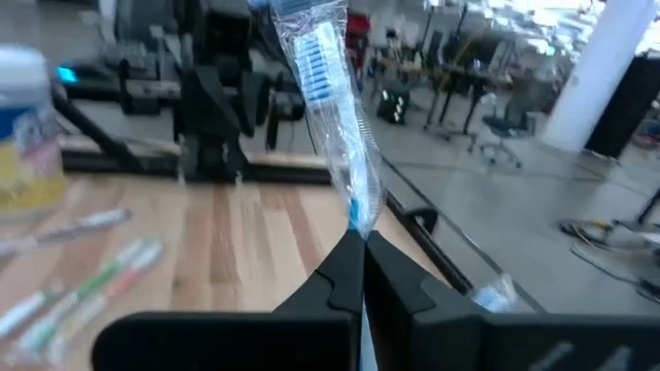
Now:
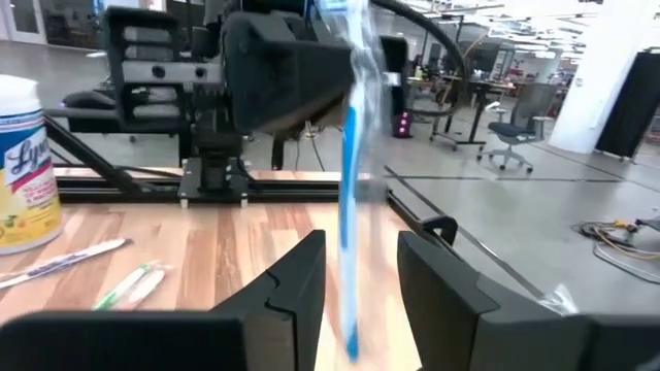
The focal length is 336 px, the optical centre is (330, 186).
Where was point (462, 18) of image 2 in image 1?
[465, 8]
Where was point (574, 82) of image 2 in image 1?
[570, 81]
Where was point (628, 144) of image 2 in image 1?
[615, 146]
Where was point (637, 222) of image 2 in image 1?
[613, 221]
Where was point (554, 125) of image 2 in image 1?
[546, 122]
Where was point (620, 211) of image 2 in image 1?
[599, 210]
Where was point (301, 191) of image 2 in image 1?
[293, 173]
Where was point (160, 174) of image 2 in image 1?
[157, 148]
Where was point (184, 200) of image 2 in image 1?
[181, 176]
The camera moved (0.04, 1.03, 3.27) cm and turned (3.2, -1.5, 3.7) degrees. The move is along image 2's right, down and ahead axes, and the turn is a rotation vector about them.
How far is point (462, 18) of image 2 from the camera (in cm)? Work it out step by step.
Same point in image 1: (465, 8)
Lens distortion: small
With the camera's turn undone = (465, 8) rotated by (-3.2, 1.5, -3.7) degrees = (460, 21)
Disparity in y = 21 - 18 = 3 px, too small to triangulate
Depth ≈ 541.6 cm
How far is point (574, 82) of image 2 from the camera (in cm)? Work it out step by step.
Same point in image 1: (570, 81)
Lens distortion: small
With the camera's turn undone = (570, 81) rotated by (-3.2, 1.5, -3.7) degrees = (572, 84)
Disparity in x = 572 - 574 = -2 px, too small to triangulate
Depth ≈ 508.8 cm
